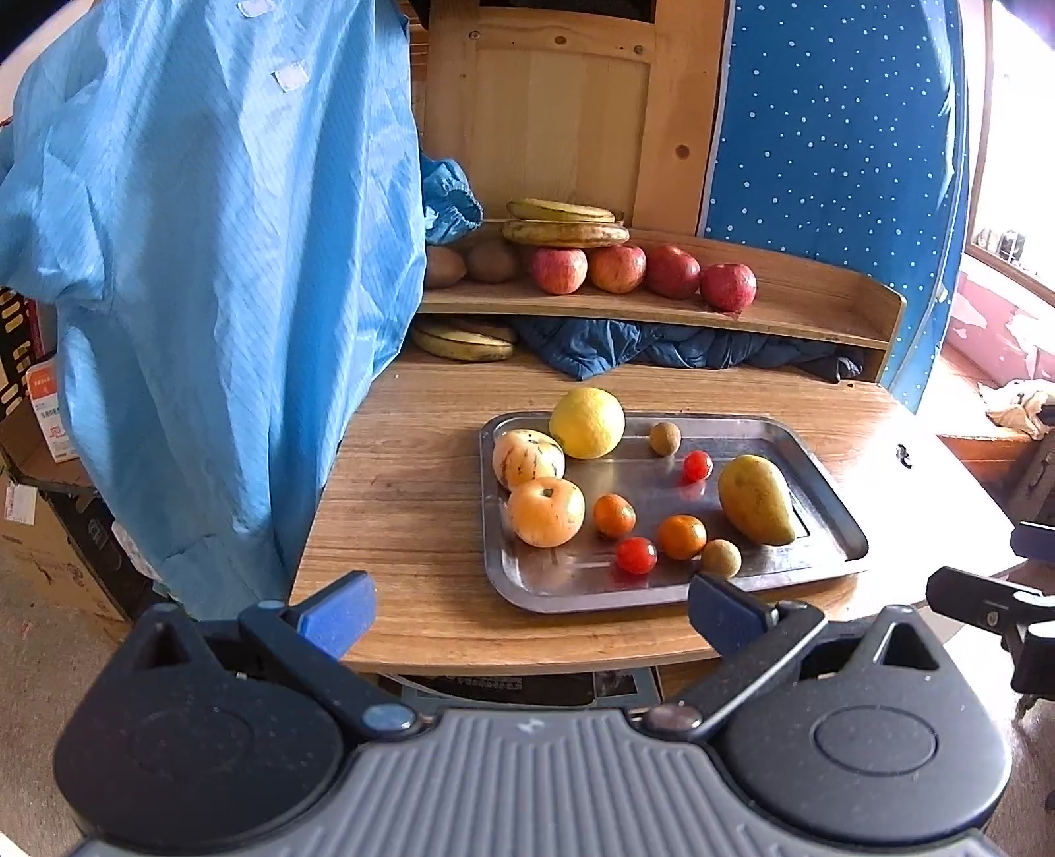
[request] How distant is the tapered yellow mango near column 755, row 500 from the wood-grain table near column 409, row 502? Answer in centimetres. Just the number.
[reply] 24
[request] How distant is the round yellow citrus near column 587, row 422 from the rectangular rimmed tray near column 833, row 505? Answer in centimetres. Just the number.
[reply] 22
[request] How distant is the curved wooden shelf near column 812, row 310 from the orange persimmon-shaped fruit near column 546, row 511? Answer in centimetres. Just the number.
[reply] 53
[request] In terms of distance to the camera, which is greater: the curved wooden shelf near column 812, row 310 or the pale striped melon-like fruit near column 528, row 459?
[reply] curved wooden shelf
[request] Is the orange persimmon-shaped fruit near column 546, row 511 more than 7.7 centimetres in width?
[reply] no
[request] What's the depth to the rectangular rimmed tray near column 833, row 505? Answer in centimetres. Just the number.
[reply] 35
